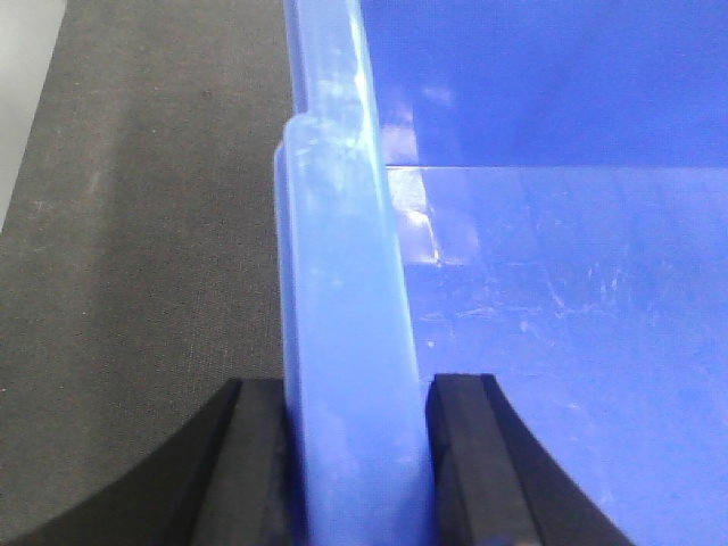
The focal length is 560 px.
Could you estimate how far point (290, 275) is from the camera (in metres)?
0.106

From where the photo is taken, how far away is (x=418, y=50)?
0.235m

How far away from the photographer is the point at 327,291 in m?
0.103

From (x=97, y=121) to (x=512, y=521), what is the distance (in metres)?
0.419

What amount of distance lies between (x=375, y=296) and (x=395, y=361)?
1.3 cm

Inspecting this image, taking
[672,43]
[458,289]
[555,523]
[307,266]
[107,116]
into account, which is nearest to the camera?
[555,523]

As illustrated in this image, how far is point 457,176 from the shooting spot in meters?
0.324

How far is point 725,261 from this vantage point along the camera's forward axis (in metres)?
0.333

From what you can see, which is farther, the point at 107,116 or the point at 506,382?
the point at 107,116

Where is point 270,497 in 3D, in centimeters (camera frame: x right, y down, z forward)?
(-1.1, 3.4, 7.7)

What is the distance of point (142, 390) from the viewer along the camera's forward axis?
0.326m

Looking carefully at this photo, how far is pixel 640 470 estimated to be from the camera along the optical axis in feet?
0.875

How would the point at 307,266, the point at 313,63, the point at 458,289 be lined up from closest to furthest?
the point at 307,266 → the point at 313,63 → the point at 458,289

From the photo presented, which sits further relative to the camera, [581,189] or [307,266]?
[581,189]

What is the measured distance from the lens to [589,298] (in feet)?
0.985

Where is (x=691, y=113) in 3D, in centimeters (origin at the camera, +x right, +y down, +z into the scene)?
(17.5, -7.1, 29.0)

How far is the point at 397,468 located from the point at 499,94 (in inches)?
8.38

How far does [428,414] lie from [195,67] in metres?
0.412

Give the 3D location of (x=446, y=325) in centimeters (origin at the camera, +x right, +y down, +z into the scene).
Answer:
(5.0, 3.9, 29.2)

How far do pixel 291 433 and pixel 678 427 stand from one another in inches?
10.38

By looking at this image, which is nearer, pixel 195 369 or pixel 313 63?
pixel 313 63

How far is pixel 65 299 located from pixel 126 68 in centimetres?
19.3

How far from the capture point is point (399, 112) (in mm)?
288
